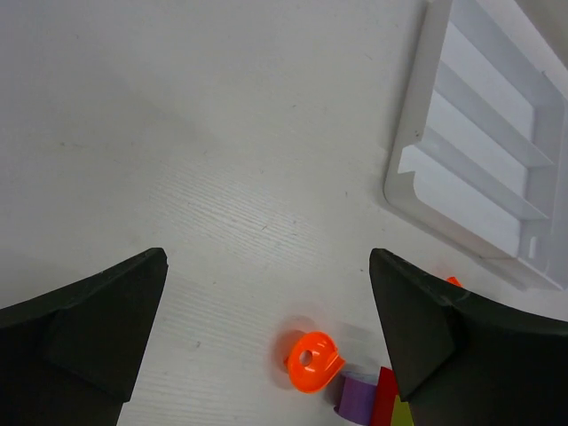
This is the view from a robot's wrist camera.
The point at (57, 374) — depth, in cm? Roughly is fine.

8 cm.

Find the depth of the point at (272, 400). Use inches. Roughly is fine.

11 in.

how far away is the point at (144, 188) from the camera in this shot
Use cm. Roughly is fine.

24 cm.

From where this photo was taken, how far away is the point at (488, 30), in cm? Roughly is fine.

42 cm.

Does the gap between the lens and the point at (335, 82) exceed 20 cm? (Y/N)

Y.

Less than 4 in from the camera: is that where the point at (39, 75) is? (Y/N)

N.

